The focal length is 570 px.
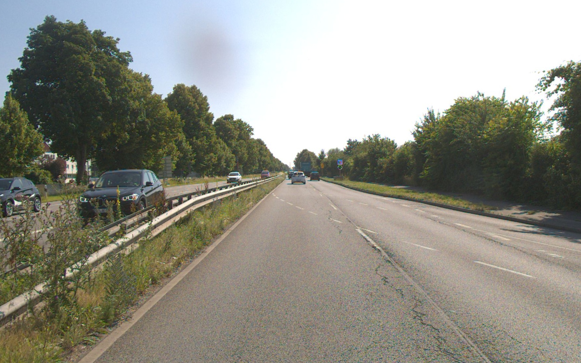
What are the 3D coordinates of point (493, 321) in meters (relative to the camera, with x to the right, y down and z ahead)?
(2.15, 1.41, 5.92)

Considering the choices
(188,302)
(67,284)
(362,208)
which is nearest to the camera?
(67,284)

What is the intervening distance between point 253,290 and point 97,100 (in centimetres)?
5214

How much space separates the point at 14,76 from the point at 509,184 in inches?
2001

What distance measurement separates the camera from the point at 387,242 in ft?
41.1

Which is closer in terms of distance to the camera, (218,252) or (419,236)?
(218,252)

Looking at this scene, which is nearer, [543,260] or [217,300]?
[217,300]

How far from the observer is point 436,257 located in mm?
10398

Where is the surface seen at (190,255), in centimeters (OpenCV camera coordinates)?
(-173, 122, 993)

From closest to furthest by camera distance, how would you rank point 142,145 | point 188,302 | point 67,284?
point 67,284
point 188,302
point 142,145

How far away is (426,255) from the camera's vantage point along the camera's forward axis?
10.6 m

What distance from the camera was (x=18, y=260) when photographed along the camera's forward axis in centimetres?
673

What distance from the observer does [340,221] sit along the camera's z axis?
17657 millimetres

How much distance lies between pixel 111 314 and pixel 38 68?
56164 mm

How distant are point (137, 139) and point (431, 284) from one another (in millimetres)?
66863

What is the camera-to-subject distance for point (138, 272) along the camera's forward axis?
273 inches

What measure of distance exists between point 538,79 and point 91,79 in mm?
43942

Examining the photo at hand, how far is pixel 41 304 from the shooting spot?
200 inches

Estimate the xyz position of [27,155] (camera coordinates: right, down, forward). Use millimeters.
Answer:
(-21024, -2015, 46107)

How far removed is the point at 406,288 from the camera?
7.60 metres

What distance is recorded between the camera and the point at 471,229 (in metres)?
16.1

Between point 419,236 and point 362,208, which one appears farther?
point 362,208

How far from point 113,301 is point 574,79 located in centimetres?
1981
